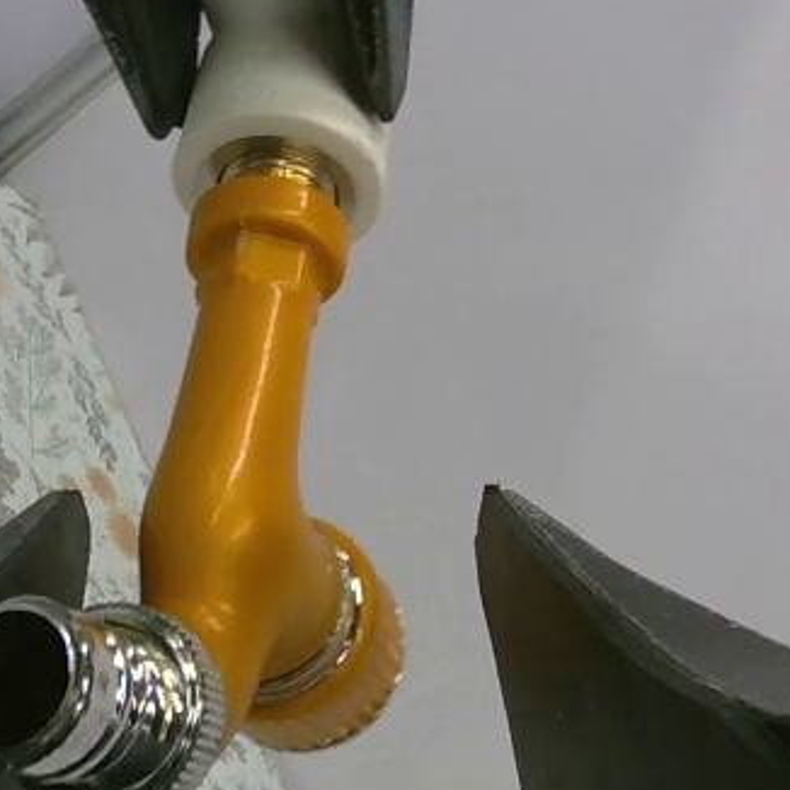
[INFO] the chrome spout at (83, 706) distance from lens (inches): 3
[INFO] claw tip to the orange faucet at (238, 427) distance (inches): 1
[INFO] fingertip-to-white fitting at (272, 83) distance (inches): 3
